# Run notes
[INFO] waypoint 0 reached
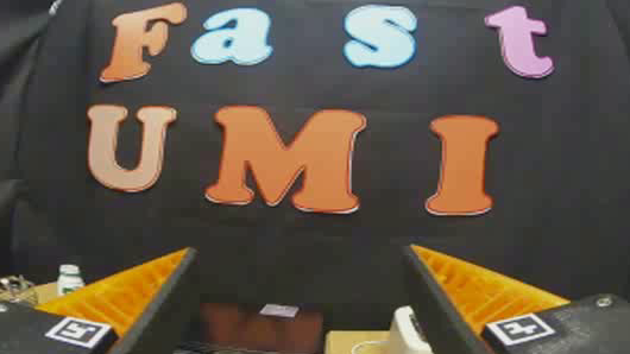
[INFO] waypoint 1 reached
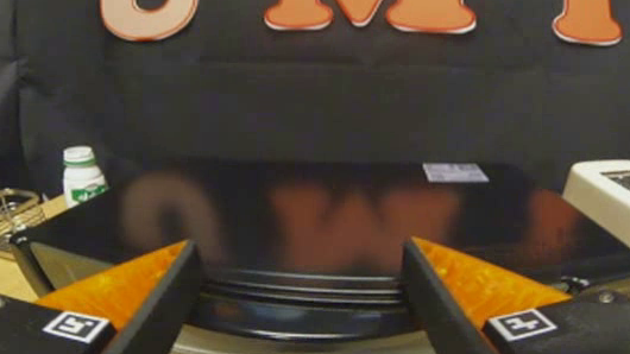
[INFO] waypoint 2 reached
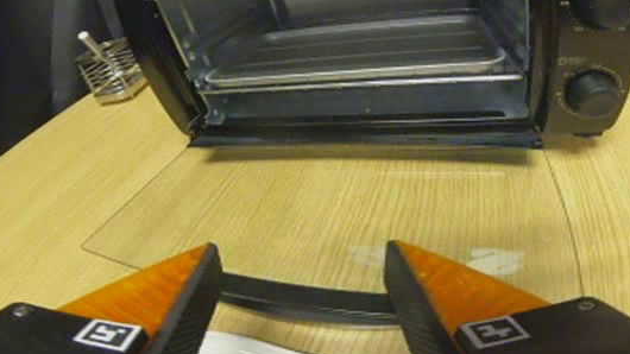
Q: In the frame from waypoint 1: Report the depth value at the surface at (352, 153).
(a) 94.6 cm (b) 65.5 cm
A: (b)
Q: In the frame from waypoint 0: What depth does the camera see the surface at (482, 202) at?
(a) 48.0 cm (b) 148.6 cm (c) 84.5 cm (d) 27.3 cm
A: (c)
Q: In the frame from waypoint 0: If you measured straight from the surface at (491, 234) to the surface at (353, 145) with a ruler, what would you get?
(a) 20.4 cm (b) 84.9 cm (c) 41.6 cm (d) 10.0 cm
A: (c)
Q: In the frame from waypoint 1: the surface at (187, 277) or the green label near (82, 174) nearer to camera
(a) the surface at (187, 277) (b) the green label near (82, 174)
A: (a)
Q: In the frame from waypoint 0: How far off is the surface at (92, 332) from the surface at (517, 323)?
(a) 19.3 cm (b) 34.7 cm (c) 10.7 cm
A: (c)
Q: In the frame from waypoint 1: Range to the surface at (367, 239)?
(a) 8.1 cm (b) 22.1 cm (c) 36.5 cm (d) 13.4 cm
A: (b)
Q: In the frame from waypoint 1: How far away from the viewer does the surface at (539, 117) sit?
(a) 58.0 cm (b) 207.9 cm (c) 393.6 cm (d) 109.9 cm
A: (a)
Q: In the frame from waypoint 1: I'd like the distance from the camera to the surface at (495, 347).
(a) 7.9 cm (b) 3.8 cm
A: (a)
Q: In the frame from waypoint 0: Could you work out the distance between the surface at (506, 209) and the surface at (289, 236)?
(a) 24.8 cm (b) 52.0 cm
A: (b)
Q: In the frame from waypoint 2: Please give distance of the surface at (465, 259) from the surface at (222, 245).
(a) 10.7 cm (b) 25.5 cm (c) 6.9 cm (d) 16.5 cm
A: (d)
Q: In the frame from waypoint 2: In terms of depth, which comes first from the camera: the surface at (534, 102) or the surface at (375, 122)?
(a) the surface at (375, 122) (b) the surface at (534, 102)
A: (b)
